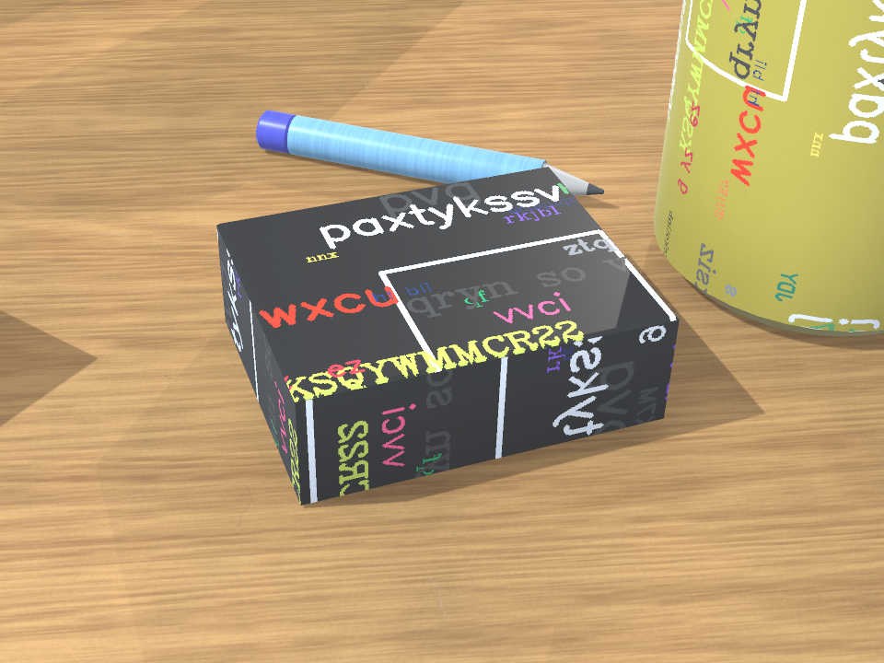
How wide is the box, for grasping purposes?
=> 9.2 cm.
How distant is the box at [440, 330] from the marker at [396, 152]?
=> 11.4 cm.
which of the box and the marker does the camera see from farther away
=> The marker.
